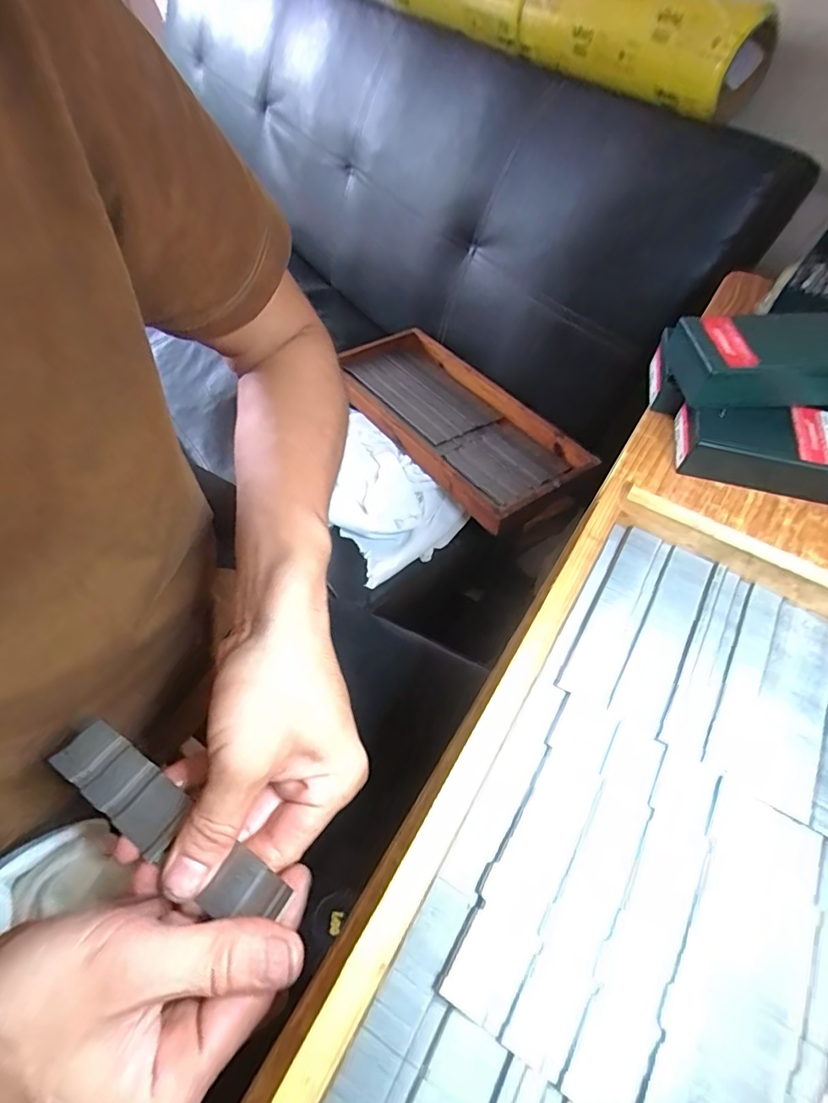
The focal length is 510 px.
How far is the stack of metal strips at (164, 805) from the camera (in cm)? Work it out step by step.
Opposite edges: (70, 735), (274, 919)
Actual size ≈ 12.9 cm
Apparent size = sqrt((274 - 70)^2 + (919 - 735)^2) = 275 px
Depth = focal length * actual size / apparent size = 510 * 12.9 / 275 = 23.9 cm
